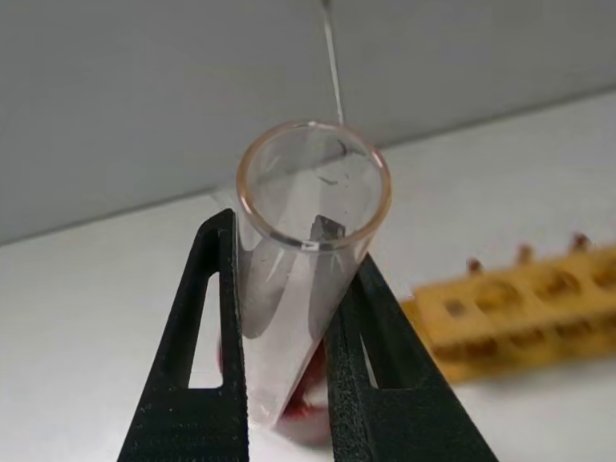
the point at (519,37) camera range (centimeters): 42
depth of the point at (91,334) (centimeters): 43
depth to the point at (73,109) (centimeters): 39
further back: the point at (74,260) or the point at (565,239): point at (74,260)
estimated 3D distance, the point at (73,109) to the point at (183,155) (centimeters): 10
d(the point at (519,37), the point at (565,239)) (centimeters): 16
